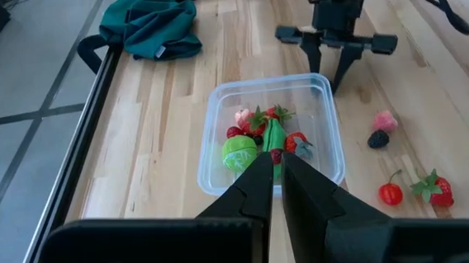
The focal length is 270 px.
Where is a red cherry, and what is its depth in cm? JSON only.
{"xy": [390, 193], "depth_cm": 31.1}
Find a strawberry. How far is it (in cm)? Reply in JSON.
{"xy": [437, 190], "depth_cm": 29.9}
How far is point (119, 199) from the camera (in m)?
0.381
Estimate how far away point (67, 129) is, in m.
1.703
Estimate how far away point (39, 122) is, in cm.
179.7
